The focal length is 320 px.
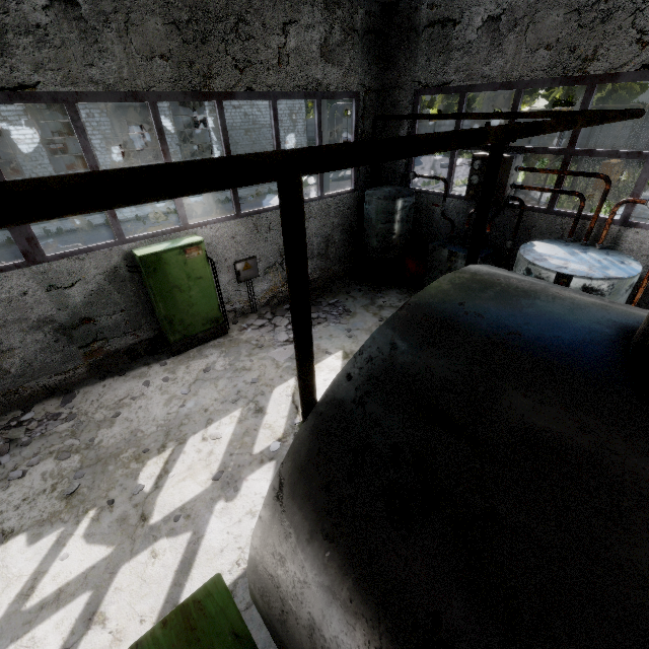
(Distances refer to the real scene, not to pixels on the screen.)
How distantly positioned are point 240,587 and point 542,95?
4976 cm

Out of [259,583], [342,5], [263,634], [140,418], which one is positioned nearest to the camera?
[259,583]

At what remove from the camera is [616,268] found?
5.87m

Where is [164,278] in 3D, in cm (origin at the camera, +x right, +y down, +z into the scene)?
(-335, -97, 680)

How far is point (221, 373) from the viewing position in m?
7.08

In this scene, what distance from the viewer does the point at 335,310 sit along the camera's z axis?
9.12m

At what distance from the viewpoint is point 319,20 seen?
23.7 feet

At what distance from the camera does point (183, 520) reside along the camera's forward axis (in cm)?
453

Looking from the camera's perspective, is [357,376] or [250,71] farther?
[250,71]

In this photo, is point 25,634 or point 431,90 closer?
point 25,634

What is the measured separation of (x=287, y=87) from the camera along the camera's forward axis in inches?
289

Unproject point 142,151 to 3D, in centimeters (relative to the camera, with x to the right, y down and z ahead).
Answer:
(-2105, -2000, 3753)

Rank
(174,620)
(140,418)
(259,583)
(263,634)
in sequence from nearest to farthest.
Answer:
(174,620) → (259,583) → (263,634) → (140,418)

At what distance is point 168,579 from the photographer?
13.0ft

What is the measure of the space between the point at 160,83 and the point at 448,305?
6.84m

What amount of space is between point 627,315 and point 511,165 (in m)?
6.81

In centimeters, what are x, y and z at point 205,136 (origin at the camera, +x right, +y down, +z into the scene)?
(-1125, -1776, 3064)

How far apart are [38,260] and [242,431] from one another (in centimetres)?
473

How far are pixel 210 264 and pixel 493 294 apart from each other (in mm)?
7084

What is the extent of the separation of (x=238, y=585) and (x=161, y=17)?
8661 mm

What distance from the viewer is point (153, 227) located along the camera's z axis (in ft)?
55.7

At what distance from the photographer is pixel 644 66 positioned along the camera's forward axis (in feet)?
17.9
